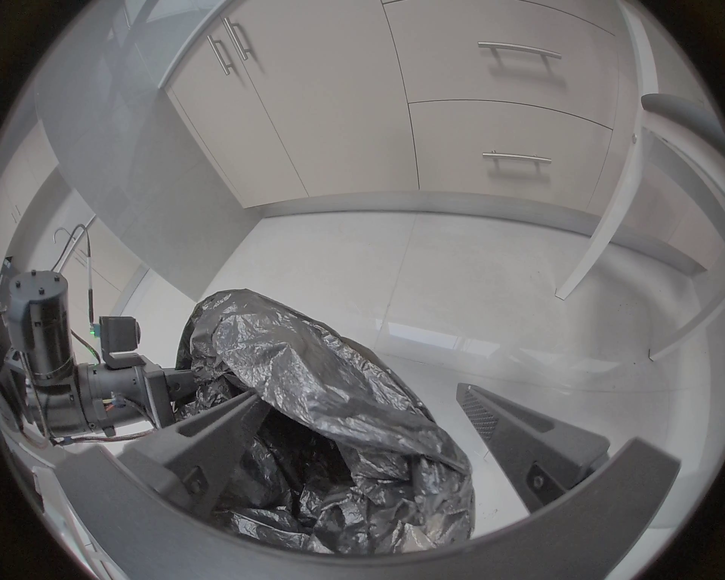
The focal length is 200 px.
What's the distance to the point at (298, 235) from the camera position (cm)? 71.4 cm
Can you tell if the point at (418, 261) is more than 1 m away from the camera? no
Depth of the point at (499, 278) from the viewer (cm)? 40.2 cm
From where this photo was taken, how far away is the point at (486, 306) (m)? 0.377 m
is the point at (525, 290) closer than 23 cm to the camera no
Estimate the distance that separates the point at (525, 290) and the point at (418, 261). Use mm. 269 mm
